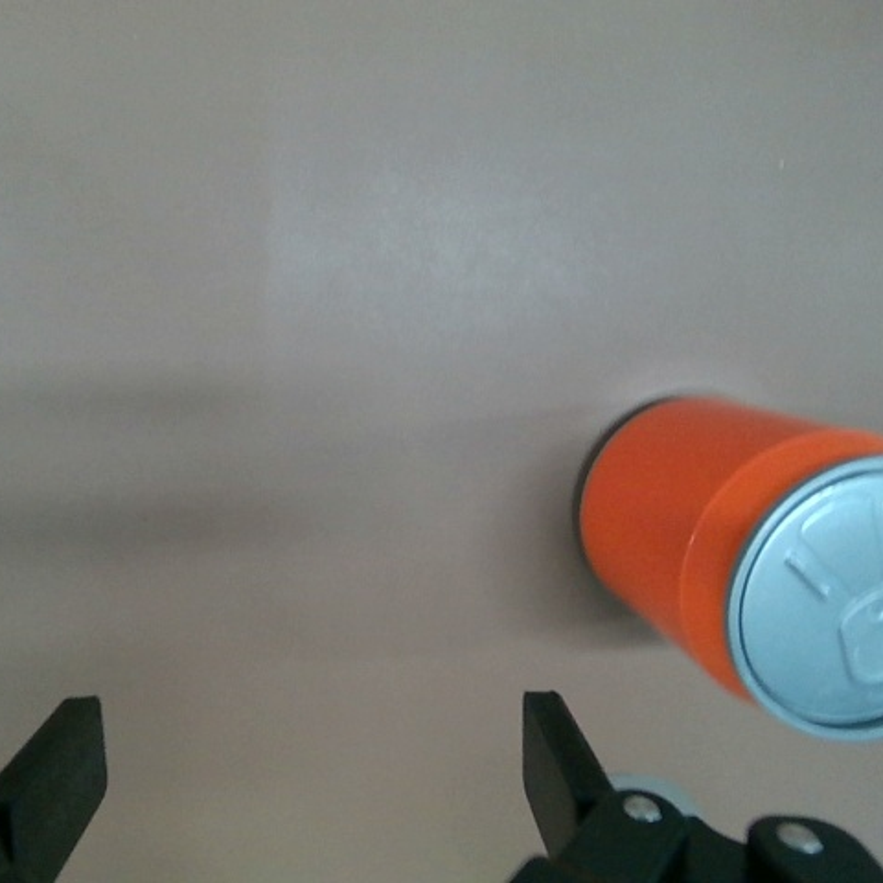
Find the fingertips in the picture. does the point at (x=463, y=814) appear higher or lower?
lower
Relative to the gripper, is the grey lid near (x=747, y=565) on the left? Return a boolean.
false
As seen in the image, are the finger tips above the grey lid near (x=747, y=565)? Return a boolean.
false
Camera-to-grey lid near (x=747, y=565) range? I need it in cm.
approximately 37.7 cm
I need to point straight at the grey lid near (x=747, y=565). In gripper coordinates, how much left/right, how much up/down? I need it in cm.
21.9 cm right, 3.0 cm down
